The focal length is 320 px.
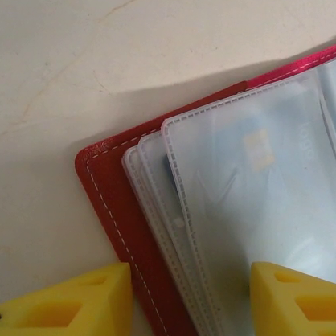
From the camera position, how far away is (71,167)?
0.299ft

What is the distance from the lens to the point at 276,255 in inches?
3.81

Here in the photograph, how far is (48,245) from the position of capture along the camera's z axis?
0.297 ft

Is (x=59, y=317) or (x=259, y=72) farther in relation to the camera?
(x=259, y=72)

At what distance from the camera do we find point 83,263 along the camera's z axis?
93mm

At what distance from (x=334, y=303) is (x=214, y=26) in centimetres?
8.5

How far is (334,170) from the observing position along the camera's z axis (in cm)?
10.5

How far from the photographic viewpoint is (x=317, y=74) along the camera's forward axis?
0.342 ft

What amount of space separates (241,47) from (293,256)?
2.75 inches

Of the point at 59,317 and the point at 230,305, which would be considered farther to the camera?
the point at 230,305

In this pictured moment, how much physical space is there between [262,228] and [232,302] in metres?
0.024

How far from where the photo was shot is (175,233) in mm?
91

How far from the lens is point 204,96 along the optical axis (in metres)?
0.100

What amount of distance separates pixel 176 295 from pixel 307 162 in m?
0.059

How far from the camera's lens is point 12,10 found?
0.283 feet

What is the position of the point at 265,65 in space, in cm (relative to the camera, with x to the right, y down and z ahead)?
(3.3, -3.5, 10.4)

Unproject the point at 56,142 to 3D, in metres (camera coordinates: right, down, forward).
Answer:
(-0.031, -0.007, 0.090)

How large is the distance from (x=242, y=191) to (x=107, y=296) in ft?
0.153

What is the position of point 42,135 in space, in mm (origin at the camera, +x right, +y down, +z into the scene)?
(-35, -9, 89)
